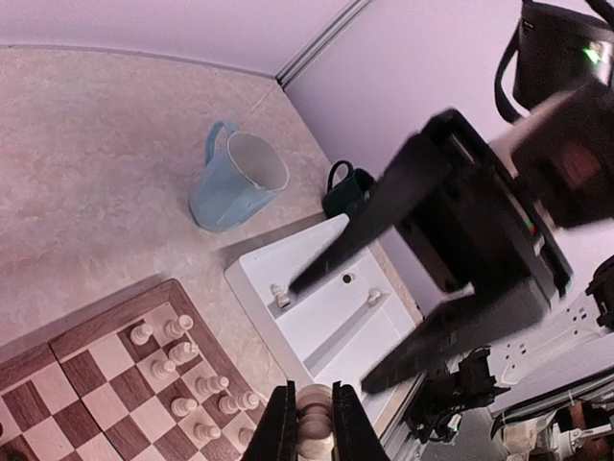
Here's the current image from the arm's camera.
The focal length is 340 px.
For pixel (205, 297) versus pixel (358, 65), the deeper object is pixel (358, 65).
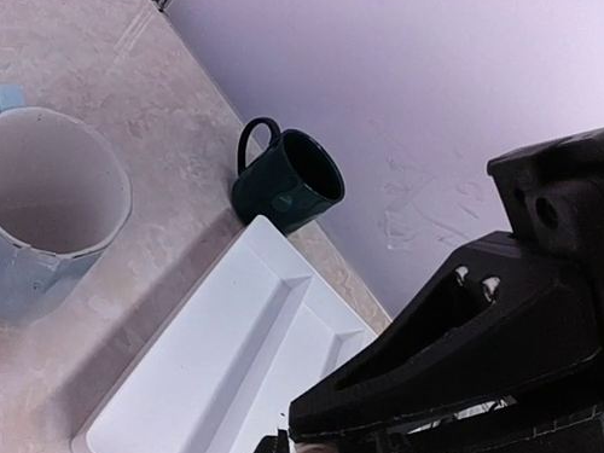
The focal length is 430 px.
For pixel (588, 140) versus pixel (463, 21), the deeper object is pixel (463, 21).
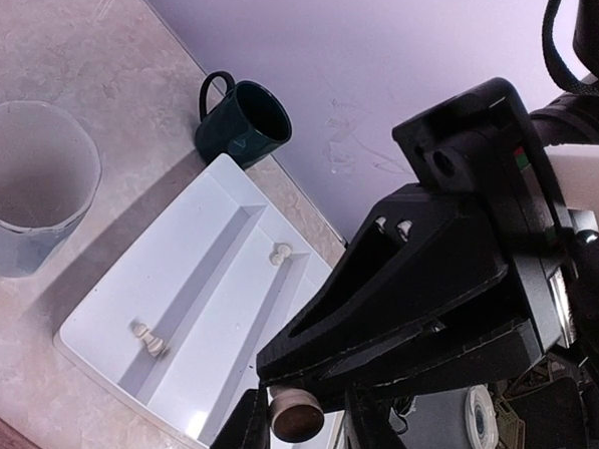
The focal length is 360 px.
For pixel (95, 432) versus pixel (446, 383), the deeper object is pixel (95, 432).
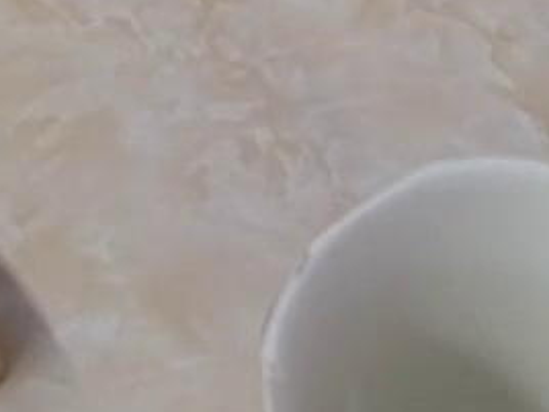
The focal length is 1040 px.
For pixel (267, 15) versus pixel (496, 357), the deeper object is pixel (267, 15).
